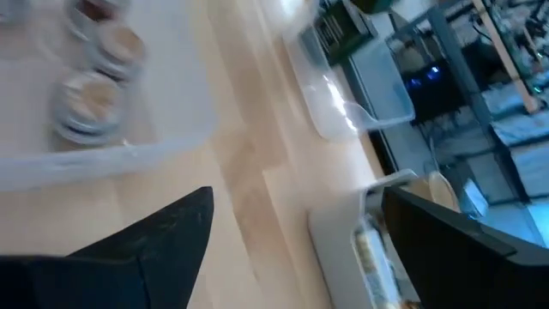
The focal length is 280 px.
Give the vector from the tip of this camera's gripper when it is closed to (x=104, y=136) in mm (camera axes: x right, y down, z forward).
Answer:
(-119, -30, 66)

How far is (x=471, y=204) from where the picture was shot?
2.583m

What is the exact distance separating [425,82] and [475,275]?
2.706 m

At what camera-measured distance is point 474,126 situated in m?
2.492

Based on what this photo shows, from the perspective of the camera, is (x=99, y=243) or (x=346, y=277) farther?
(x=346, y=277)

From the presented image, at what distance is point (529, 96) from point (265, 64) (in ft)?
6.041

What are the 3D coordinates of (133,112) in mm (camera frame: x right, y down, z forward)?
(-123, -36, 241)

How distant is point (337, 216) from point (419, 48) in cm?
293.9

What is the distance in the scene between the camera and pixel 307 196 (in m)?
0.332

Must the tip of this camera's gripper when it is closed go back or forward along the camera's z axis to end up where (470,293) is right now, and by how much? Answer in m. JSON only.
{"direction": "back", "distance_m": 0.040}

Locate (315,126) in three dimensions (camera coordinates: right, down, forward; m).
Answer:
(0.055, -0.038, 0.382)

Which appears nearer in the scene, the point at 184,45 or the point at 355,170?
the point at 184,45

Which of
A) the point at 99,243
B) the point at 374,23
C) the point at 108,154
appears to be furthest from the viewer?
the point at 374,23

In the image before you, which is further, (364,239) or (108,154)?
(364,239)

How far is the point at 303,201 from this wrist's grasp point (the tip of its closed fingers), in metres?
0.219

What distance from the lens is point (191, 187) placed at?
0.250 metres

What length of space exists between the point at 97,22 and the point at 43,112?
80 millimetres

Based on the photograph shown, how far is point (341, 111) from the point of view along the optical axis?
432mm

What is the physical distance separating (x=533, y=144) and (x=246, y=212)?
117.70 inches

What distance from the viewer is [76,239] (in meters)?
0.189

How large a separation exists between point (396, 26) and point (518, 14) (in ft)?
4.623

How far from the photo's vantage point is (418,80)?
2.415 metres

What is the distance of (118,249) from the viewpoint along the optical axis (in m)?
0.061

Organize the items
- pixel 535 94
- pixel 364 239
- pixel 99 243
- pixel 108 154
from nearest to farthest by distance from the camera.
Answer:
pixel 99 243
pixel 108 154
pixel 364 239
pixel 535 94

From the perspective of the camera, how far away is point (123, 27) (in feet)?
0.636

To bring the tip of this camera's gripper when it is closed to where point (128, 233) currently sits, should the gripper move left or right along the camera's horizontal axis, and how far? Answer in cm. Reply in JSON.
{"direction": "left", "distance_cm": 4.6}

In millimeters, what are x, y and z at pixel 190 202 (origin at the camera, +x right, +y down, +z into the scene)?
(-27, 15, 88)
